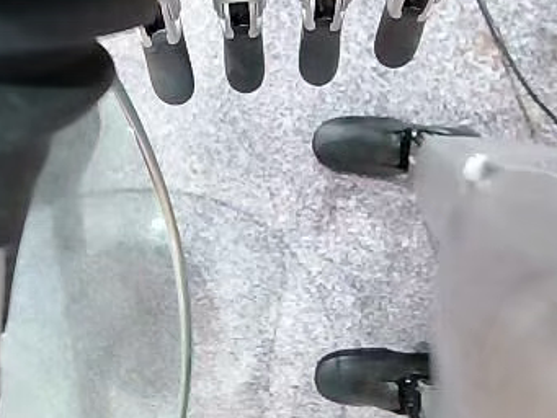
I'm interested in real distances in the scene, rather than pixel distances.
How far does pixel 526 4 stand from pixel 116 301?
0.640 m

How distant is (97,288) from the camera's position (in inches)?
28.41

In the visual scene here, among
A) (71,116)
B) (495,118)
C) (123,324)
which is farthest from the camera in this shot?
(123,324)

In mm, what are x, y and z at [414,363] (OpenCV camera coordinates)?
(166, 192, 648)

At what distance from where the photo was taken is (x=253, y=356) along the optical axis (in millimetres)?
705

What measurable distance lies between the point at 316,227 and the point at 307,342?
155 mm

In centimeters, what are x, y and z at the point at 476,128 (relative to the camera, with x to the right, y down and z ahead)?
(23.5, -9.6, 62.2)

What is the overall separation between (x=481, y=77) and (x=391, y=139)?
136mm

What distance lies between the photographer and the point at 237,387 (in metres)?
0.715

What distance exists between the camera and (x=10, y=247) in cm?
6.4

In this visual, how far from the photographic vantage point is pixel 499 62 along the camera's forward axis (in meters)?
0.608

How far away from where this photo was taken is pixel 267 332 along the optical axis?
697mm

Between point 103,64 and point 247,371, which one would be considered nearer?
point 103,64

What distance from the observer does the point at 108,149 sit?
2.245 feet

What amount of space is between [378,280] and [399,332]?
0.243 feet

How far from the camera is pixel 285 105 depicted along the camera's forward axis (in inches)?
25.26

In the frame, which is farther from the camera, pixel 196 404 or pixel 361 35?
pixel 196 404

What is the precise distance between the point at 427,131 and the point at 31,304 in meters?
0.587

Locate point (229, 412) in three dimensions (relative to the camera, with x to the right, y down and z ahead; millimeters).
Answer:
(-70, 282, 722)

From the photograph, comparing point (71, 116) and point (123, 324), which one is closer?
point (71, 116)

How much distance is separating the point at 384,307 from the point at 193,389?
28.9 centimetres

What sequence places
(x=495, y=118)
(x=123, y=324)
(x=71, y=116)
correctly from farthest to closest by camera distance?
(x=123, y=324)
(x=495, y=118)
(x=71, y=116)

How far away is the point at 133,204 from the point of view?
69.3 cm
